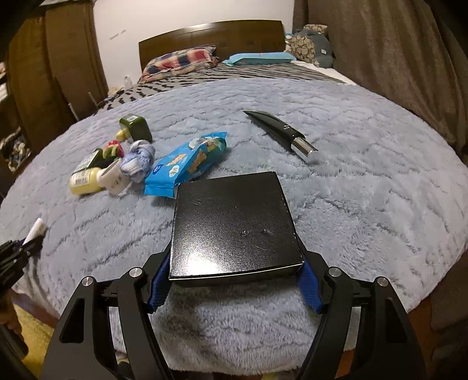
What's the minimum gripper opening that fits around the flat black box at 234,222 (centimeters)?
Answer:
6.9 centimeters.
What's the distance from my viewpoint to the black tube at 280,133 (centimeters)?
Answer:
18.4 centimeters.
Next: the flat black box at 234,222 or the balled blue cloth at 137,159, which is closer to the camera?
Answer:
The flat black box.
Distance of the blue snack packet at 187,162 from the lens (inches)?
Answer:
5.6 inches.
